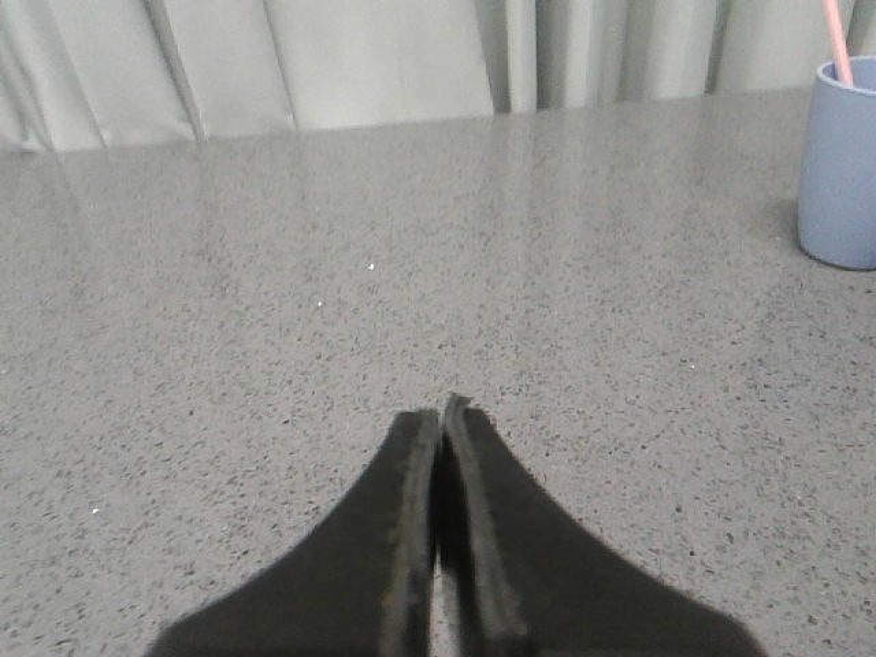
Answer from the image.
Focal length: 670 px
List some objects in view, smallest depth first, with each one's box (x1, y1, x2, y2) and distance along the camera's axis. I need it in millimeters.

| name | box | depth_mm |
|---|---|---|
| pink straw | [821, 0, 854, 86] | 368 |
| light blue cup | [798, 56, 876, 270] | 373 |
| white curtain | [0, 0, 829, 152] | 613 |

